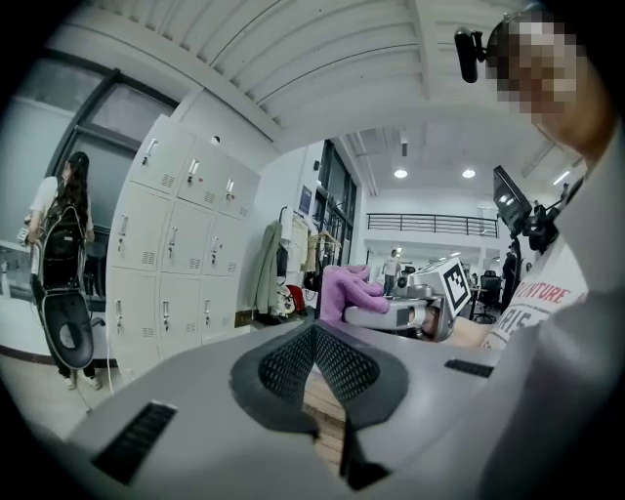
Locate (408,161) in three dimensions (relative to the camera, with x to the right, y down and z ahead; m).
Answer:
(3.368, -3.157, 4.195)

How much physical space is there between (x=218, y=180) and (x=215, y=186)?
0.050m

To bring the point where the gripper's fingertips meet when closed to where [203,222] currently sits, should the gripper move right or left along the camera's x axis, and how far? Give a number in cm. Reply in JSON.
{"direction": "left", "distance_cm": 74.6}

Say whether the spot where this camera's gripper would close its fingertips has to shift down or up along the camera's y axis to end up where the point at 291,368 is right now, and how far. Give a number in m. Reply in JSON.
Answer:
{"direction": "down", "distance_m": 0.020}

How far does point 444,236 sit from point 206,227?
22.896ft

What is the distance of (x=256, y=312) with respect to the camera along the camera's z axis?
1.846 metres

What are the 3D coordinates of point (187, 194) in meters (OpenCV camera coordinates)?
(-0.787, -0.351, 0.721)

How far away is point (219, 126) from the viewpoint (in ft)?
3.634

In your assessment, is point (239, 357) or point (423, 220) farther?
point (423, 220)

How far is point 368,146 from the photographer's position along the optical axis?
4.100m

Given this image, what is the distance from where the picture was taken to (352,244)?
560.1 cm

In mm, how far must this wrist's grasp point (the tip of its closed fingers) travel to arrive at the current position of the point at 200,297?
1147

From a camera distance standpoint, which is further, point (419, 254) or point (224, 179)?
point (419, 254)

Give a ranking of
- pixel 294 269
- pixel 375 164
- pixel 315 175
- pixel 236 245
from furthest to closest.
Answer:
pixel 375 164 → pixel 315 175 → pixel 294 269 → pixel 236 245

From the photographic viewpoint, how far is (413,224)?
17.283 feet

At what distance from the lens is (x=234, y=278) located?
112.2 centimetres

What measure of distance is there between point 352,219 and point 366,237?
1277 millimetres

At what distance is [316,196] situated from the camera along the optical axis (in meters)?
3.421

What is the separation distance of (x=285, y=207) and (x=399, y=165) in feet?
16.684

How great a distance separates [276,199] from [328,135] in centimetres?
109.1

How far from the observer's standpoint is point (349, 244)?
5.538m

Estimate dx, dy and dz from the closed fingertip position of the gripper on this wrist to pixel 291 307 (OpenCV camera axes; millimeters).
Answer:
(-308, 728, 1843)

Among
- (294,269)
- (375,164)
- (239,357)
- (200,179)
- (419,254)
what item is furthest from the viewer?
(419,254)

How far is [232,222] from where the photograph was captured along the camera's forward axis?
3.447 ft

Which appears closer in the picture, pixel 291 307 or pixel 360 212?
pixel 291 307

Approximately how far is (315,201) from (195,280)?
3037 mm

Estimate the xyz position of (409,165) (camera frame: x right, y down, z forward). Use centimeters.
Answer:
(349.7, -310.2, 434.2)
